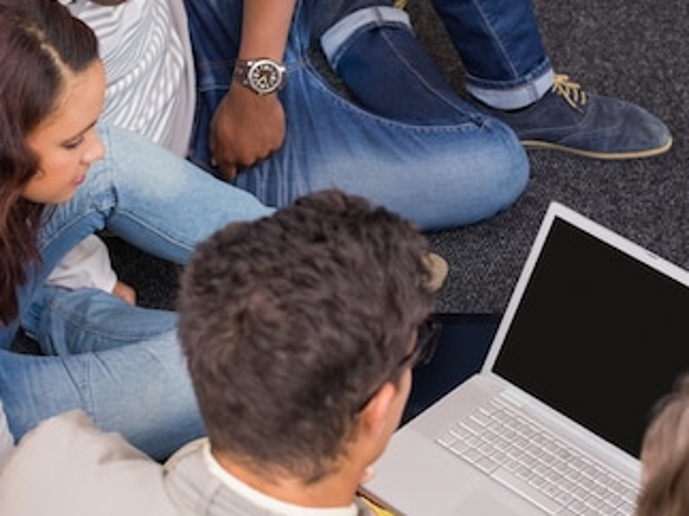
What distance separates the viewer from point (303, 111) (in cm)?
220

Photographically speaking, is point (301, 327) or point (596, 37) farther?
point (596, 37)

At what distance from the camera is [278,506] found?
1.26 metres

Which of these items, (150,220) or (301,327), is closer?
(301,327)

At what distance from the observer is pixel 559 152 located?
7.84 ft

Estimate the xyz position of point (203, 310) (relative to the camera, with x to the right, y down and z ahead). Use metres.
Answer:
(-0.11, 0.04, 1.27)

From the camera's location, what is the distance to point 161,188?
6.38ft

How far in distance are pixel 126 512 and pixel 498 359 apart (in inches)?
22.9

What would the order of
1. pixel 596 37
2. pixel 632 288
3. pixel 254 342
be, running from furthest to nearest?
1. pixel 596 37
2. pixel 632 288
3. pixel 254 342

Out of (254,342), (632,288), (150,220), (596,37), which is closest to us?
(254,342)

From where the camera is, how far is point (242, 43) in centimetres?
213

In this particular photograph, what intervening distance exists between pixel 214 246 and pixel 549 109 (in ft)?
3.80

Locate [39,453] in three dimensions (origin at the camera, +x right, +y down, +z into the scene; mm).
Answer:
(-257, 165, 1366)

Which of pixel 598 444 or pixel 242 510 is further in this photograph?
pixel 598 444

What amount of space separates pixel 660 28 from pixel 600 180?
330 millimetres

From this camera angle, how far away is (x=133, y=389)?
1.85 m

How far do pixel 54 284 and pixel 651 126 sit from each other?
2.97 feet

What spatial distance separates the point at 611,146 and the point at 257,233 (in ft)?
3.83

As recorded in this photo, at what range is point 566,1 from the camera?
2588 mm

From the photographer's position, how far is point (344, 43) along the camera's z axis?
2418mm

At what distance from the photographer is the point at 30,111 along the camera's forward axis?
168 cm

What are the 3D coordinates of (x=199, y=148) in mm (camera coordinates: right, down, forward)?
(-197, -149, 2195)

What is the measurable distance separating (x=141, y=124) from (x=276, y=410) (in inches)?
34.3
